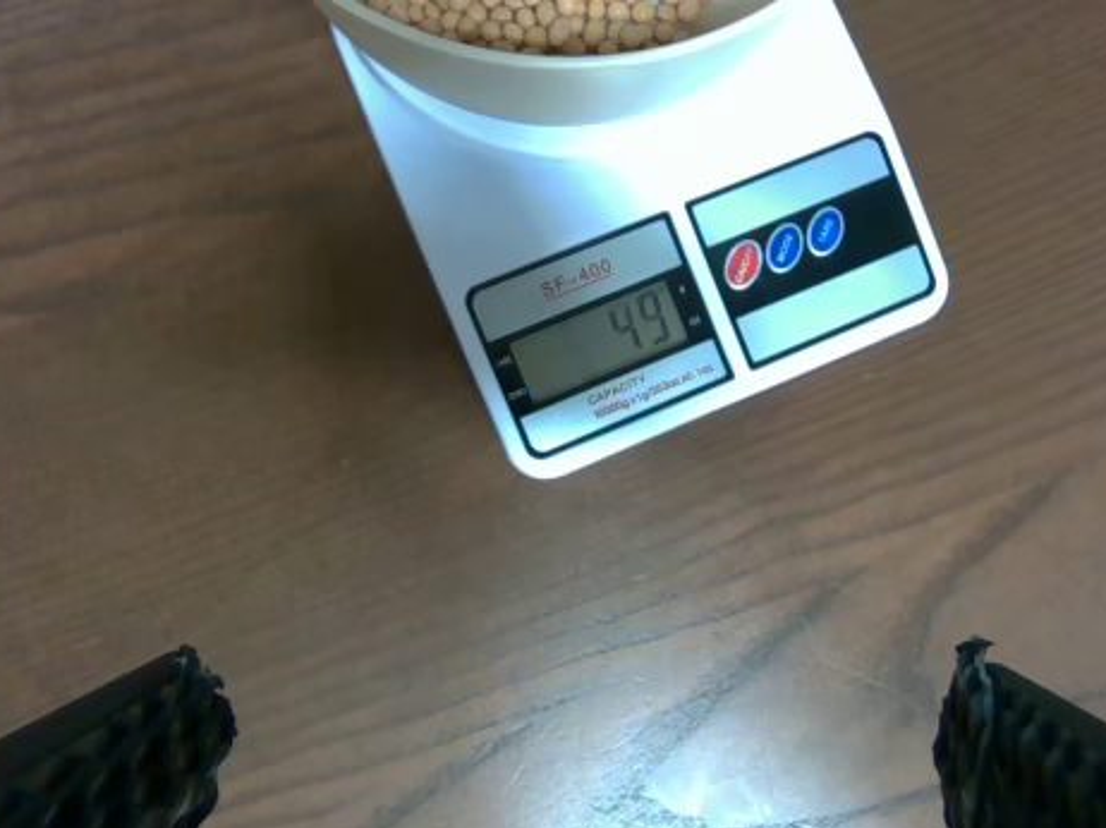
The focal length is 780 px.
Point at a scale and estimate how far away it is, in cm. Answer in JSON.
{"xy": [681, 250], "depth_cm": 23.7}
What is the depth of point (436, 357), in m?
0.249
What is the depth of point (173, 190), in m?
0.250
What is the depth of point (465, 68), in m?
0.159
